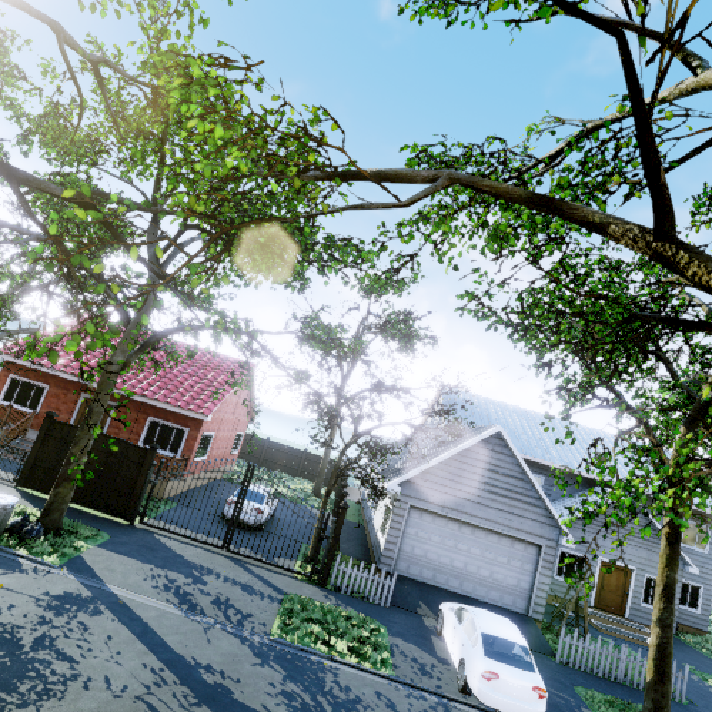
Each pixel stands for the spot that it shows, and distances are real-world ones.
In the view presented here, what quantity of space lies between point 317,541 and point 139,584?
692 centimetres

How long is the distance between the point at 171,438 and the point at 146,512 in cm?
606

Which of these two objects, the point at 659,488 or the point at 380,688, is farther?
the point at 380,688

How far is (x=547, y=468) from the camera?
25.3 metres

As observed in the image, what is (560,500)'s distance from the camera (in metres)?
24.8

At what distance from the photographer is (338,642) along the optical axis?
11277mm

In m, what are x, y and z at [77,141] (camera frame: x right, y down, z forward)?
(-9.27, -7.13, 14.74)

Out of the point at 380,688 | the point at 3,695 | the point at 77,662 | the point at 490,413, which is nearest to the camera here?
the point at 3,695

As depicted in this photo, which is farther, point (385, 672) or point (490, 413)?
point (490, 413)

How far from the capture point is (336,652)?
11067 millimetres

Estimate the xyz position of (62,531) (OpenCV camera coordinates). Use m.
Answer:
(-8.04, 4.78, 12.39)

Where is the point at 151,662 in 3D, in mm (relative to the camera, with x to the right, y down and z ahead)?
(-3761, 5625, 8450)

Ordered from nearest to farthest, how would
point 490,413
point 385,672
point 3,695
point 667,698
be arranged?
point 3,695, point 385,672, point 667,698, point 490,413

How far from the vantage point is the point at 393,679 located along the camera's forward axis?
35.0 ft

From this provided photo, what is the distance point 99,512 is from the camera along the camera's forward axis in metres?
15.2

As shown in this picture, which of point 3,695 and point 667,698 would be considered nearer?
point 3,695

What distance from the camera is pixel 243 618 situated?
11251 mm

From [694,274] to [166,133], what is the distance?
580 inches

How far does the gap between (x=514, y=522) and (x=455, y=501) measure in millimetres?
2236

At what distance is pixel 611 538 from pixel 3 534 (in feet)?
77.7

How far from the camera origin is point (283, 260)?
8.50 meters

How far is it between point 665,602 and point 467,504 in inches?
248

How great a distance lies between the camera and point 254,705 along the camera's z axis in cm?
819
